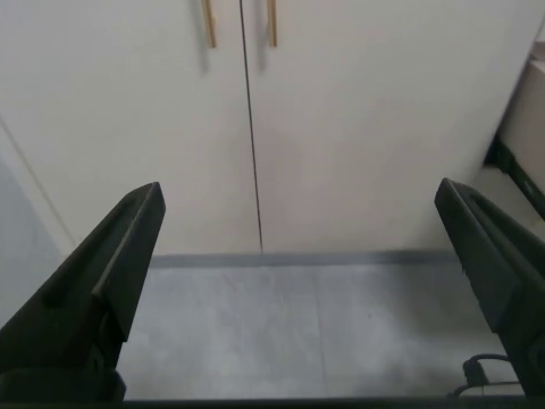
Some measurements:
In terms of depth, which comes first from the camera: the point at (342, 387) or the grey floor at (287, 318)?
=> Looks like the point at (342, 387).
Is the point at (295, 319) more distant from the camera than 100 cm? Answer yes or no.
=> No.
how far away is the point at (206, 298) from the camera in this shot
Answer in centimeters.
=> It's roughly 90.1 cm from the lens.
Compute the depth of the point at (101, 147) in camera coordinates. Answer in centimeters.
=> The point at (101, 147) sits about 61.9 cm away.
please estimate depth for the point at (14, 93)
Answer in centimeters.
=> Around 54.7 cm.
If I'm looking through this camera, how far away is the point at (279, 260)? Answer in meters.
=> 0.955 m, roughly.
